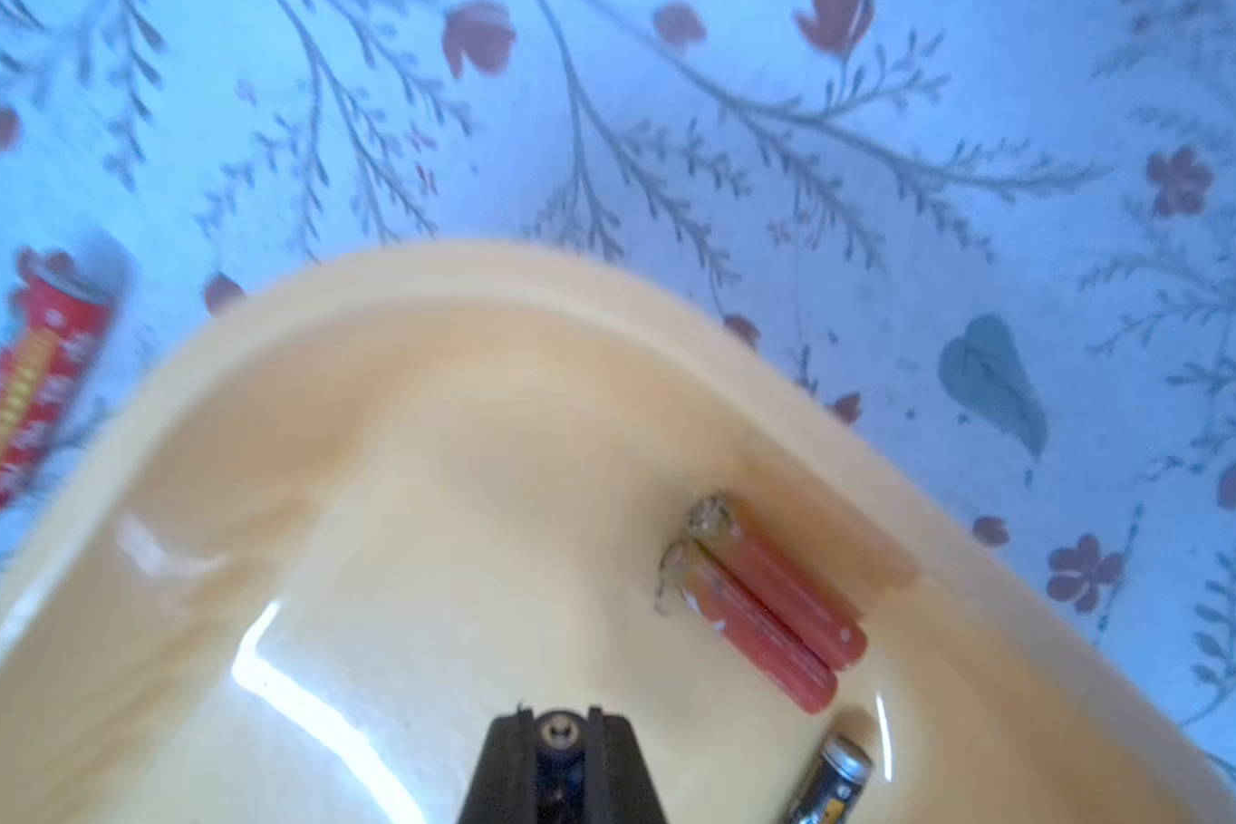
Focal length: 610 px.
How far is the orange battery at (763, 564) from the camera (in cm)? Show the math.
Physical span ≈ 4.5 cm
Edge pixels: (698, 503), (861, 656)
Span in pixels = √((861 - 698)² + (656 - 503)²) = 224 px
Depth = focal length × physical span / span in pixels = 610 × 4.5 / 224 = 12.3 cm
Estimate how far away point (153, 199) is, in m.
0.132
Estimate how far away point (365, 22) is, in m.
0.129
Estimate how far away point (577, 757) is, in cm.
8.3
